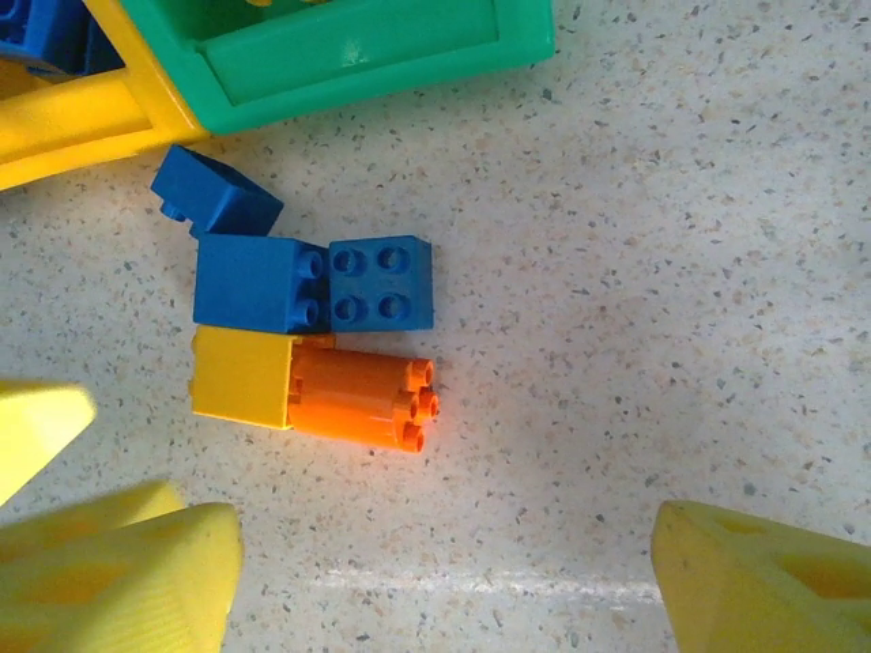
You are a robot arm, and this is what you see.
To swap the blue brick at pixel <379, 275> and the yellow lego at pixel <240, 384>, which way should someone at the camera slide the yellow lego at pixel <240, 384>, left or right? right
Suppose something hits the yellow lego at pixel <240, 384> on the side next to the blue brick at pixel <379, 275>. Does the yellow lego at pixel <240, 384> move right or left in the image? left
